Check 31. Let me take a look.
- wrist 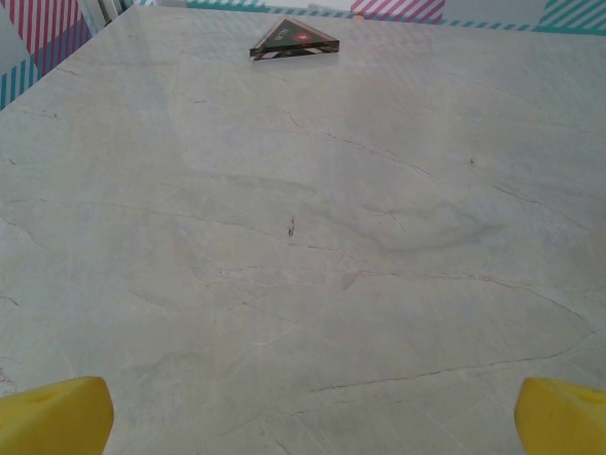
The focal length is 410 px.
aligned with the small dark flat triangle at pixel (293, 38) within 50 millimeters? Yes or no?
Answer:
no
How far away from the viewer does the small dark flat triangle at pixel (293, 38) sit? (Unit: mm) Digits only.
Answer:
321
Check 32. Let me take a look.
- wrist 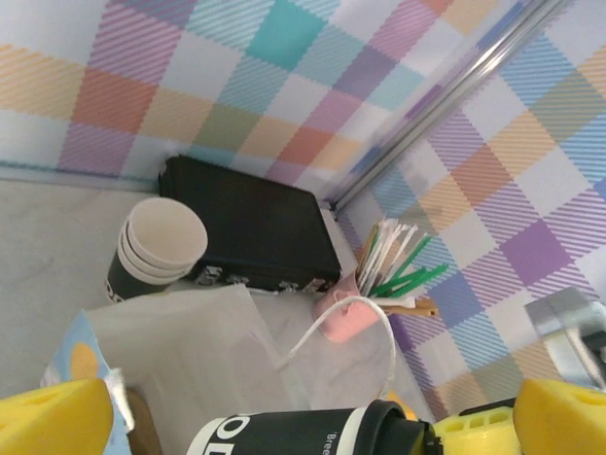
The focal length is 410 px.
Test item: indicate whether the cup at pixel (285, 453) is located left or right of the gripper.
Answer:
left
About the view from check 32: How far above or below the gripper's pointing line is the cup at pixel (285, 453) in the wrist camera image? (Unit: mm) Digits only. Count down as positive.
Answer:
+98
